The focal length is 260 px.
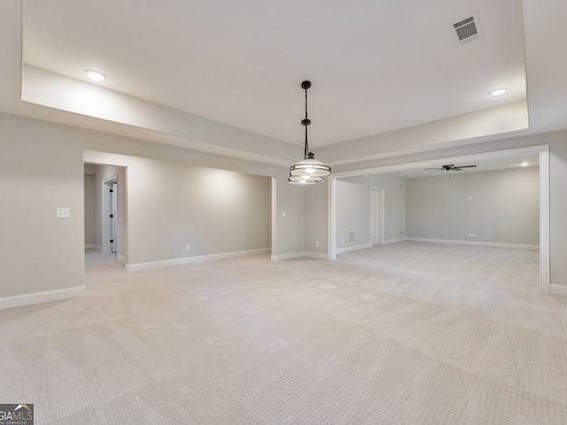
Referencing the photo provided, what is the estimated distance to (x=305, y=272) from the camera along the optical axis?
16.9ft

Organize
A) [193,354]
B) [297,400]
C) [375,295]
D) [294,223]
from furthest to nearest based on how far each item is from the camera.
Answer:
[294,223]
[375,295]
[193,354]
[297,400]

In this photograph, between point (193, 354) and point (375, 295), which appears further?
point (375, 295)

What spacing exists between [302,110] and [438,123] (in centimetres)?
235

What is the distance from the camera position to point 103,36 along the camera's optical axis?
7.77 feet

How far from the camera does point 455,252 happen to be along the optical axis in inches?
295

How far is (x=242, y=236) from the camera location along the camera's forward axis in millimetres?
7412

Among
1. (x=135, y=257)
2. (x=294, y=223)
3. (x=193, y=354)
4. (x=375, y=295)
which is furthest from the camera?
(x=294, y=223)

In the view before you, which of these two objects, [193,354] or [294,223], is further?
[294,223]

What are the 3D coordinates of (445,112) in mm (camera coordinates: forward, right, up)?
(3977, 2565, 1569)

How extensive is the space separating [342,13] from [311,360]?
9.20 feet

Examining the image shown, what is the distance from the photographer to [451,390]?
170cm

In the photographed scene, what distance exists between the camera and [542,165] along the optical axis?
12.4 ft

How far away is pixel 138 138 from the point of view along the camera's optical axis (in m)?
4.30

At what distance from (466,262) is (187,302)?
20.5ft

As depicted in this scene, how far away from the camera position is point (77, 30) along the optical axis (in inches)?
90.4

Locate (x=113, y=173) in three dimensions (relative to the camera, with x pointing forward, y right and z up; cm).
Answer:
(702, -458, 105)

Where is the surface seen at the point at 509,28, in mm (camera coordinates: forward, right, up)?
(2126, 1919, 1561)

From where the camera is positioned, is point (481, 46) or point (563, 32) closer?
point (563, 32)

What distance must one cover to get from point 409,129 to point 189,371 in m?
4.85

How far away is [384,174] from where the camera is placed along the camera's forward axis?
9578 mm

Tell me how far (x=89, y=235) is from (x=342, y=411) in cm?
989

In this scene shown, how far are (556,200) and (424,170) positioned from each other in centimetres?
533
